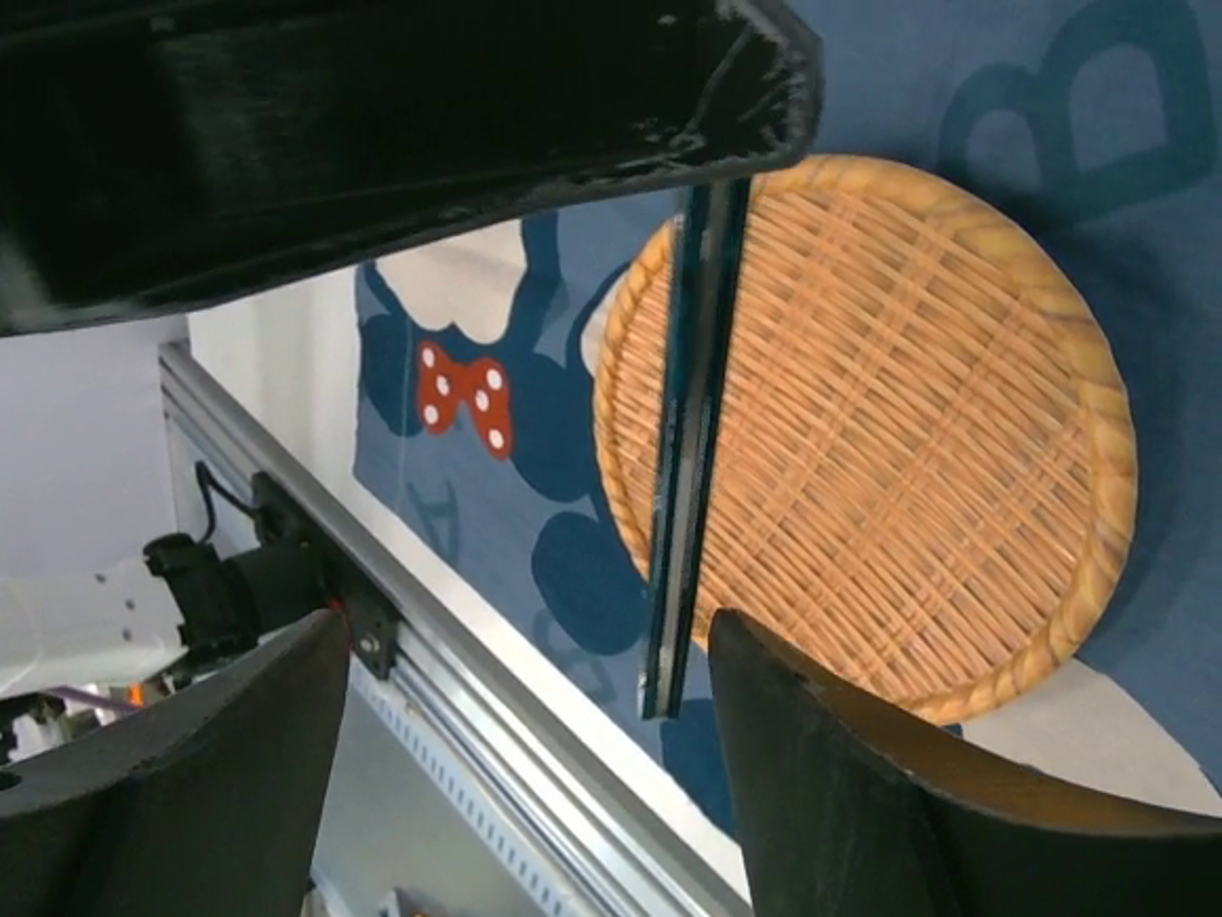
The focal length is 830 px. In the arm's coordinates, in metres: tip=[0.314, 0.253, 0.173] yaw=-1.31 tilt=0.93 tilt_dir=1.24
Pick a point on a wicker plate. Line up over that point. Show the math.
Wicker plate: at (923, 494)
Going straight down, the gripper lands at: (909, 447)
Error right in the picture ≈ 0.006 m
Error up in the picture ≈ -0.013 m
Picture right, in the arm's axes = (cos(yaw), sin(yaw)) = (cos(-1.31), sin(-1.31)) = (0.258, -0.966)
Picture up, in the arm's axes = (-sin(yaw), cos(yaw)) = (0.966, 0.258)
Move = error right * picture right + error up * picture up = 0.006 * (0.258, -0.966) + (-0.013) * (0.966, 0.258) = (-0.011, -0.009) m
Target = tip + move = (0.314, 0.253) + (-0.011, -0.009) = (0.303, 0.244) m
Distance to move = sqrt((-0.011)^2 + (-0.009)^2) = 0.014 m
Lined up already (within 0.02 m)? 0.014 < 0.02, so yes
